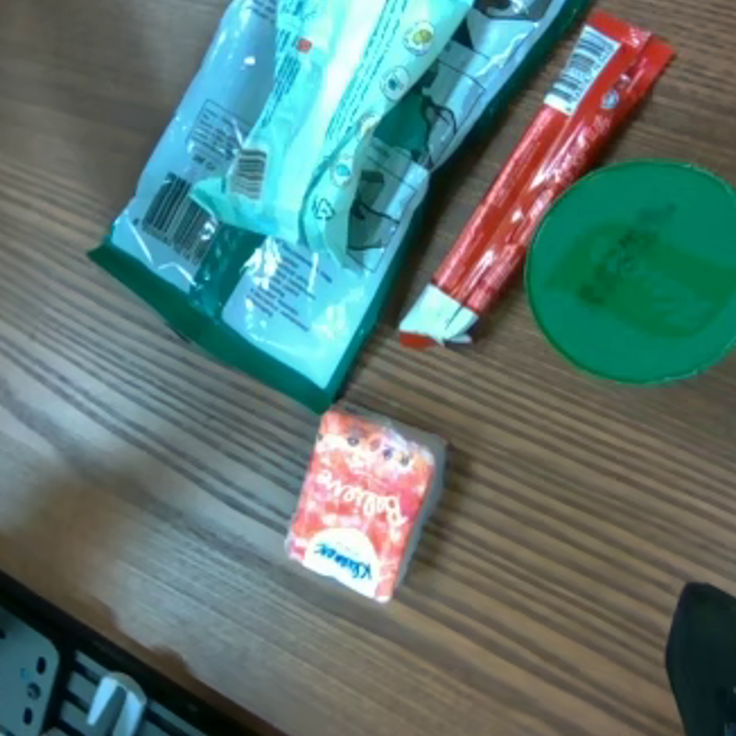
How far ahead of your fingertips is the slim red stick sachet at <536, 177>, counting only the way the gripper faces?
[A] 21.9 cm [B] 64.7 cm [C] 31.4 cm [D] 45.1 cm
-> [A] 21.9 cm
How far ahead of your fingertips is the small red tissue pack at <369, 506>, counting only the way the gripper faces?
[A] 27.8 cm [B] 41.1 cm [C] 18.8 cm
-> [C] 18.8 cm
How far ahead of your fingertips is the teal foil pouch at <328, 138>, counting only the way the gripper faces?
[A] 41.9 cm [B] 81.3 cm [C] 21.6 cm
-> [C] 21.6 cm
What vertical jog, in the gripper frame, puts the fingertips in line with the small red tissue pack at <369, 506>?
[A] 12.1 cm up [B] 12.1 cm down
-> [B] 12.1 cm down
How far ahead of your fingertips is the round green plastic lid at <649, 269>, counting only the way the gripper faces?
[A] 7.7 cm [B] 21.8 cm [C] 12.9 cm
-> [C] 12.9 cm
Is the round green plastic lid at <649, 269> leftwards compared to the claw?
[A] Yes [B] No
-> [B] No
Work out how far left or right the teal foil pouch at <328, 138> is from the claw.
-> 0.2 cm right
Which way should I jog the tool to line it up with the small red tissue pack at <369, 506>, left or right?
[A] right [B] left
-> [A] right
